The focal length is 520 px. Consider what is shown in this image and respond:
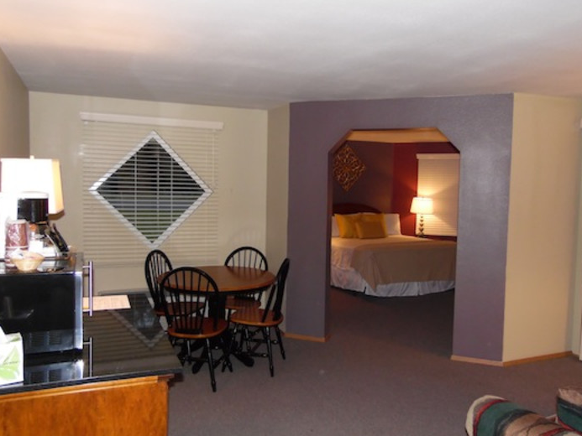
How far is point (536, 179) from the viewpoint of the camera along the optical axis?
172 inches

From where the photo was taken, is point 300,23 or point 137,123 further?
point 137,123

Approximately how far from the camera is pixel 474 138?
4.36 m

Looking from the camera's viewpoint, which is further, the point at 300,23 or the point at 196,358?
the point at 196,358

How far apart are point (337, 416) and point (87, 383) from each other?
2.01 meters

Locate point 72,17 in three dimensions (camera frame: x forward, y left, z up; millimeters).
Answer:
(2536, 1052, 970)

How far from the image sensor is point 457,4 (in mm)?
2220

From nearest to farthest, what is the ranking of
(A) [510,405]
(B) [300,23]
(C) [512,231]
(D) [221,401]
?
(A) [510,405]
(B) [300,23]
(D) [221,401]
(C) [512,231]

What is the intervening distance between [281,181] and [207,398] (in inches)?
88.4

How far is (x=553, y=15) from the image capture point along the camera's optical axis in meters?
2.33

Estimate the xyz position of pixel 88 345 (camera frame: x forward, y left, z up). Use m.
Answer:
(2.17, 0.83, -0.53)

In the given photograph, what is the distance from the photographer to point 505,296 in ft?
14.3

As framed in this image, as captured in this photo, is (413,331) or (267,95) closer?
(267,95)

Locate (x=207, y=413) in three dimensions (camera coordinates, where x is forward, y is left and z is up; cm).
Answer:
(346, 55, -130)

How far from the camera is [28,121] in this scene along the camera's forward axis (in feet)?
14.8

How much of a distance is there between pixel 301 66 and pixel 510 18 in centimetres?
139

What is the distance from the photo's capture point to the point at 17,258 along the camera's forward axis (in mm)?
2036

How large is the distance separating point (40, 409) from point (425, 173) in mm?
7502

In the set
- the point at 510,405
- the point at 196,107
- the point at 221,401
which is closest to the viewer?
the point at 510,405

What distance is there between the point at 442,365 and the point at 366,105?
2.34m

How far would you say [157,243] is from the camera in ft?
17.0

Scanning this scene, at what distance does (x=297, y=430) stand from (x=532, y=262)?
2.53 m

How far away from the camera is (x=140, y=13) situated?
2456mm
